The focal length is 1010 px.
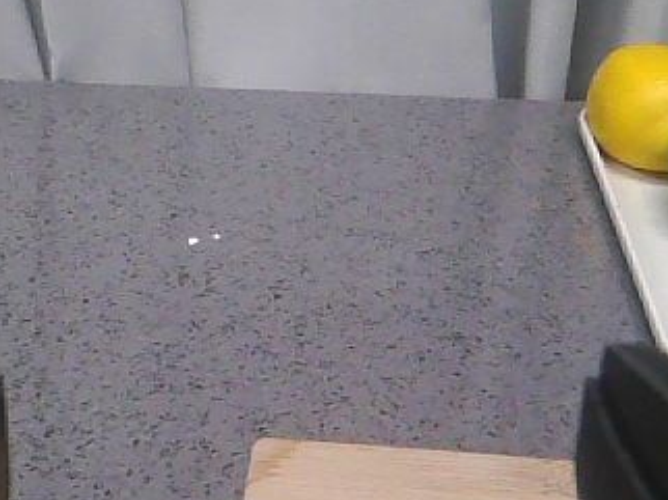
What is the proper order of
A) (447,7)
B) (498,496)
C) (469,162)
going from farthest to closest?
(447,7), (469,162), (498,496)

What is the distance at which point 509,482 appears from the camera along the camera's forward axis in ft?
1.107

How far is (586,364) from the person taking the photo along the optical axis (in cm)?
41.5

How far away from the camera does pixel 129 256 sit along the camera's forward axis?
1.539 feet

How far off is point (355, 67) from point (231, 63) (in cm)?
7.9

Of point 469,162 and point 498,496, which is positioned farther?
point 469,162

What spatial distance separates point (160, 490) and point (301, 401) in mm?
67

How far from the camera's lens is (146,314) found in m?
0.432

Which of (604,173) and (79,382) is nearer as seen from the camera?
(79,382)

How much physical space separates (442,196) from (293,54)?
0.162 metres

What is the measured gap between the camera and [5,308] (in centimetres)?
43.0

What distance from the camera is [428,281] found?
462mm

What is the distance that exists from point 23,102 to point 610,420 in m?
0.557

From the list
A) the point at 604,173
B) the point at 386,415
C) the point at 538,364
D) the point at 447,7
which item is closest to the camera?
the point at 386,415

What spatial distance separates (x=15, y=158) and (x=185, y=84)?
0.135 m

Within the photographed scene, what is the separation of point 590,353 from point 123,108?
32.3cm

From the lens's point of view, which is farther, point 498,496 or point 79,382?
point 79,382

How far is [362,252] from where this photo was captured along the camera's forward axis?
481mm

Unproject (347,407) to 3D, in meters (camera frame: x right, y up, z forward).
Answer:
(0.005, -0.059, 0.388)

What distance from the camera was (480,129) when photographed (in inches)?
23.57

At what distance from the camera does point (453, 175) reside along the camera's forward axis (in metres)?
0.550

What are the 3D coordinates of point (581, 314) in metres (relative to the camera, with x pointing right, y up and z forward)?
(0.106, -0.027, 0.444)

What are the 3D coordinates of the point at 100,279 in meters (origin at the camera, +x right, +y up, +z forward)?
(-0.104, -0.013, 0.453)
